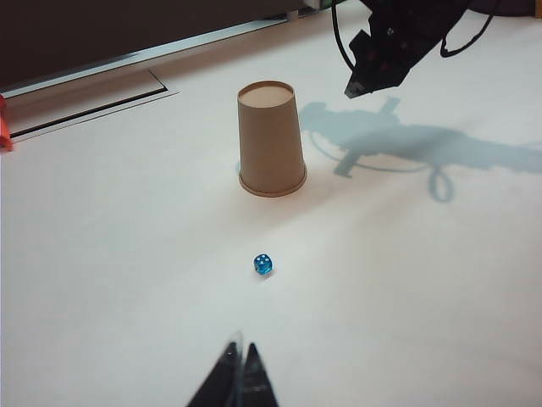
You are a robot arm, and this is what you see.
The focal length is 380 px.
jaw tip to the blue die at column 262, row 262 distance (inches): 9
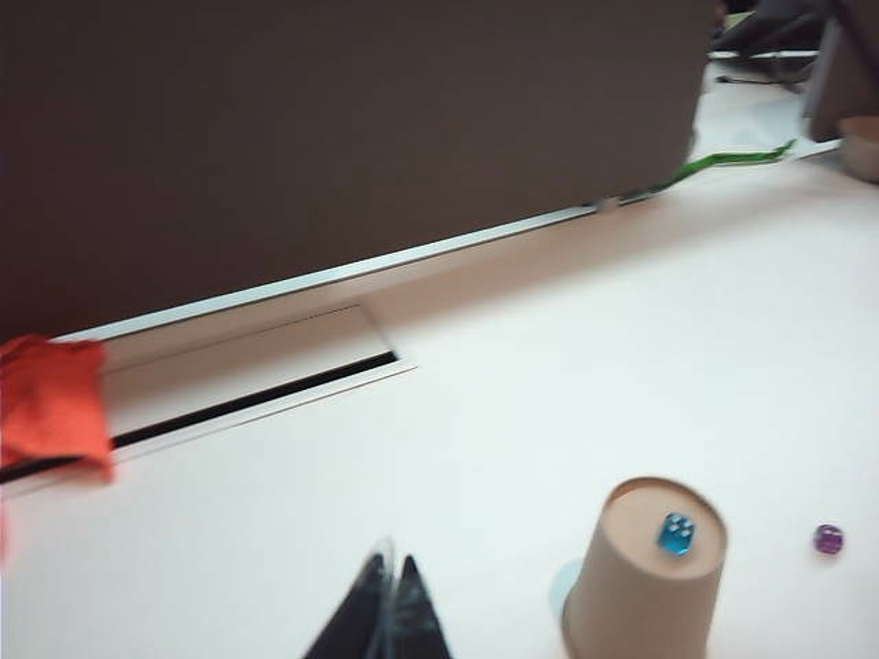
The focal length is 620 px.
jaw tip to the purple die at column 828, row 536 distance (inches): 14
